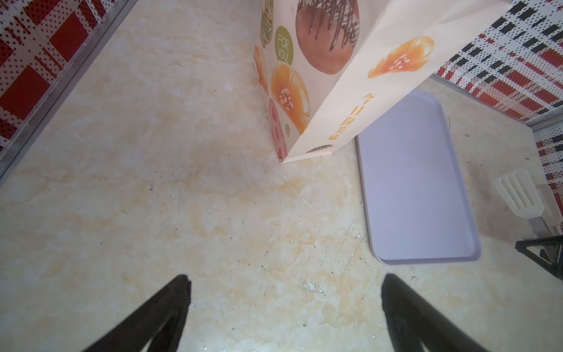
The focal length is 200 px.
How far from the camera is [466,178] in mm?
479

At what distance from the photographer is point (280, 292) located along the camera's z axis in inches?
11.51

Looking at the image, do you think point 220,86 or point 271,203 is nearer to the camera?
point 271,203

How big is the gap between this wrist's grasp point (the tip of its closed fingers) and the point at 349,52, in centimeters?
16.5

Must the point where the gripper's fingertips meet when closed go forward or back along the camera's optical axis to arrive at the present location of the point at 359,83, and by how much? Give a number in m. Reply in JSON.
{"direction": "forward", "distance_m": 0.098}

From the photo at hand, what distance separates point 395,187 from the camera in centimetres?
40.5

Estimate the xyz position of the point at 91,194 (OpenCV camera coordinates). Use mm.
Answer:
(-258, 26, 263)

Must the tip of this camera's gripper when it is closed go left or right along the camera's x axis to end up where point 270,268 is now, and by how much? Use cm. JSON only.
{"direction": "left", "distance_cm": 2.3}

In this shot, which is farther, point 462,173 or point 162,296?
point 462,173

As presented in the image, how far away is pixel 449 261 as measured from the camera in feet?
1.275

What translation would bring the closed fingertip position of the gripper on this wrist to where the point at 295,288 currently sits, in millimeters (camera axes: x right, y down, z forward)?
(16, 112, 206)

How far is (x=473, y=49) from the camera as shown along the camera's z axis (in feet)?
1.776

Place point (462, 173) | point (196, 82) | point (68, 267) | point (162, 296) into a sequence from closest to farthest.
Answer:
point (162, 296) → point (68, 267) → point (196, 82) → point (462, 173)

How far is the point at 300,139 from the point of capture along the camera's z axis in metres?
0.275

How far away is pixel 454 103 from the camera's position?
0.556 metres

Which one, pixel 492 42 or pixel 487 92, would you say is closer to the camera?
pixel 492 42

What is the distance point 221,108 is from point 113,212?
0.700 feet

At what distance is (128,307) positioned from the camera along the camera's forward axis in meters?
0.240

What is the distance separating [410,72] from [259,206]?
253mm

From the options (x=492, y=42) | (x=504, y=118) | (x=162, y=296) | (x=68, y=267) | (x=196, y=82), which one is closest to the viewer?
(x=162, y=296)

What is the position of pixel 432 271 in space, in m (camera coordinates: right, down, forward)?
(0.277, 0.173, 0.375)

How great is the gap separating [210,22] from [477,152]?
707 mm

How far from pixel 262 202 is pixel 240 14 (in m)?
0.384

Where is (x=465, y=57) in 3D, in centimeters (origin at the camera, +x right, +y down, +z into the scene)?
(51.1, -30.8, 56.4)

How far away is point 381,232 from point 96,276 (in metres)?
0.425

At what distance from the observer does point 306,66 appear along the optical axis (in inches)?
8.24

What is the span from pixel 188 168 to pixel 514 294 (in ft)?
2.250
